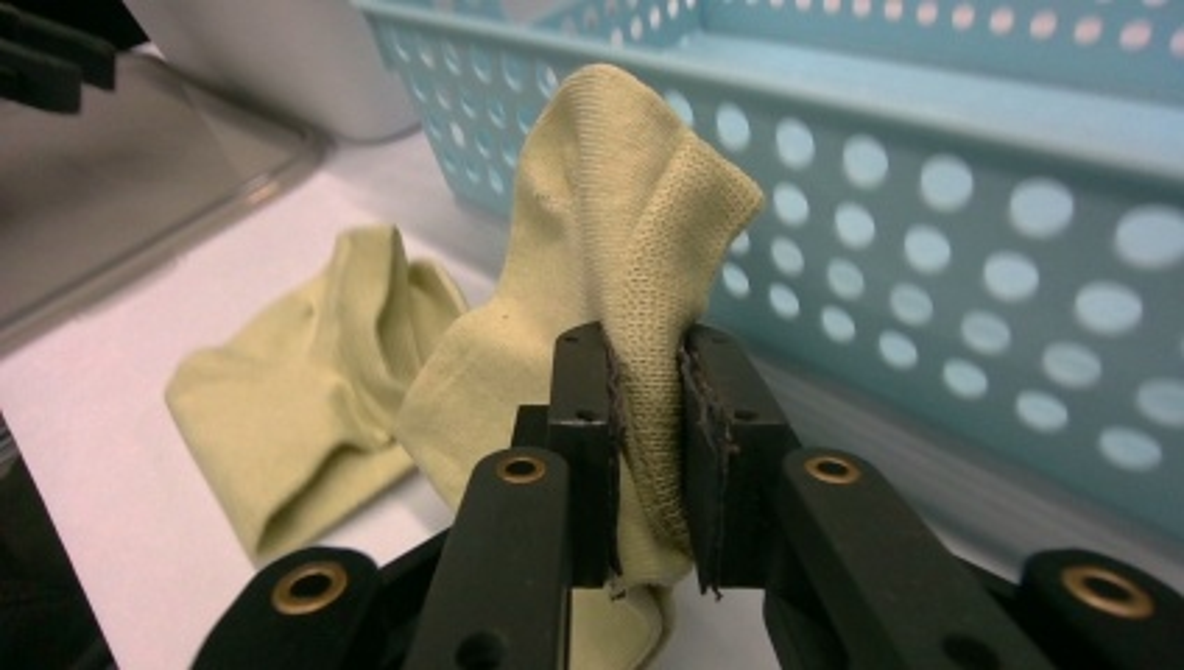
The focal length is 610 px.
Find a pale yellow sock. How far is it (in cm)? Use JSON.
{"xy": [286, 397], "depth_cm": 18.1}
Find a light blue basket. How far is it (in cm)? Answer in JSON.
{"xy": [950, 132], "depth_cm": 10.1}
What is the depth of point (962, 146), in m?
0.102
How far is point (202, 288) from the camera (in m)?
0.247
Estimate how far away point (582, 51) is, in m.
0.146
